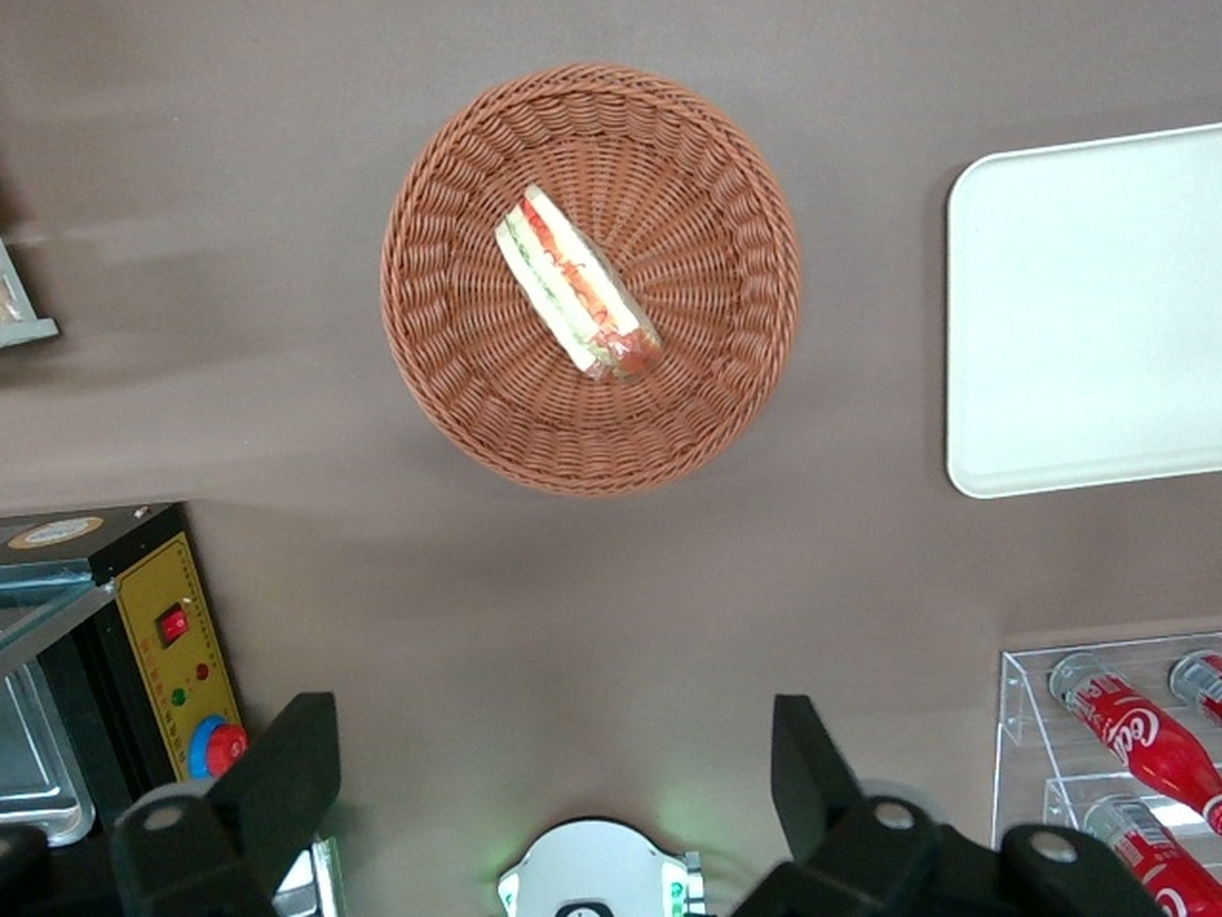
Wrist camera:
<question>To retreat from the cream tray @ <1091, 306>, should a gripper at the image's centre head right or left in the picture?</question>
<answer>Left.</answer>
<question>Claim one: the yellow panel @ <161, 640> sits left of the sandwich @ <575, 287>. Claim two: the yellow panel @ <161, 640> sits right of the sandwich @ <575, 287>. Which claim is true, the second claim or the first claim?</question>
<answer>The first claim.</answer>
